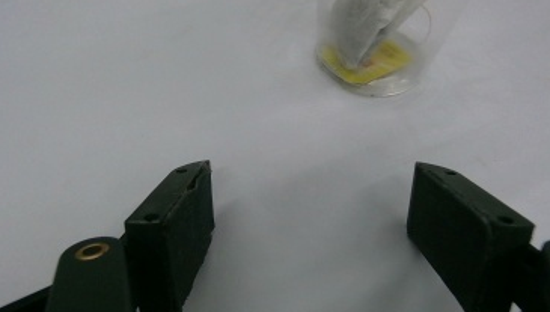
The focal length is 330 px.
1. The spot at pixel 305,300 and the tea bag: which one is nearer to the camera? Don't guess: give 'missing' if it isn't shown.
The spot at pixel 305,300.
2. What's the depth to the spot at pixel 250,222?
~4.2 in.
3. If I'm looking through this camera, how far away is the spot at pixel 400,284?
~3.8 in.
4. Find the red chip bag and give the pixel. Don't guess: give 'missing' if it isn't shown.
missing
